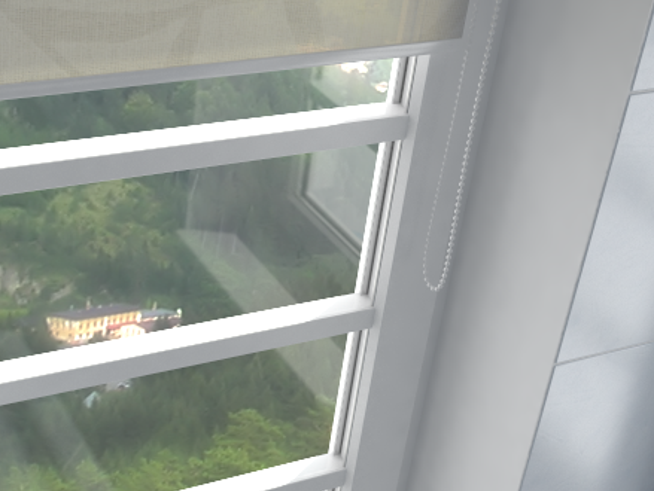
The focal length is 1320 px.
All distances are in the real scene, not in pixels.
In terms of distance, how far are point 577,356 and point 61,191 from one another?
2.03ft

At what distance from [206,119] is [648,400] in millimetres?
674

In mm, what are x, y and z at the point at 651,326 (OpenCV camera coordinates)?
(381, 96, 1568)

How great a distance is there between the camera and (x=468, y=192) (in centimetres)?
161

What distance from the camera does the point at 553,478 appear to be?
64.1 inches

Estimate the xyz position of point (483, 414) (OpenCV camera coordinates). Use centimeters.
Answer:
(20, 21, 165)

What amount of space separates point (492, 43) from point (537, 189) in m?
0.17

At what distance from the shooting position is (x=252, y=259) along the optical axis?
4.86 ft

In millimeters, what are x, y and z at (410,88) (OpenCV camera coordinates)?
(91, -171, 1473)

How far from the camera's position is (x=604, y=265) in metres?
1.47

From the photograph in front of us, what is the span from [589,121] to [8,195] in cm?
60

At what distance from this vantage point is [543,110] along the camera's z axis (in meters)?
1.47

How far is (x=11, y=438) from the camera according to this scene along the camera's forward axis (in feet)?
4.71

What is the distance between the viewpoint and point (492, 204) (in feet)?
5.15

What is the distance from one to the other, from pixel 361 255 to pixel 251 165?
212mm

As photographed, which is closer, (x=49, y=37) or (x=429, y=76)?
(x=49, y=37)

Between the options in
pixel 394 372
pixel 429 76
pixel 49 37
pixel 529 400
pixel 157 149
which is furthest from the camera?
pixel 394 372

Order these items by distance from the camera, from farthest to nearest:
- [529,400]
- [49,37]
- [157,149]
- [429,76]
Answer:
[529,400]
[429,76]
[157,149]
[49,37]

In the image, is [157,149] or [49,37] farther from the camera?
[157,149]

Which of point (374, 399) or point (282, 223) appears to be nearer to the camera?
point (282, 223)

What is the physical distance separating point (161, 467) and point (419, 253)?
403mm

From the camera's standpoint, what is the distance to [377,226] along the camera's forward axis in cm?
155

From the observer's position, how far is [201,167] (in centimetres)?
138
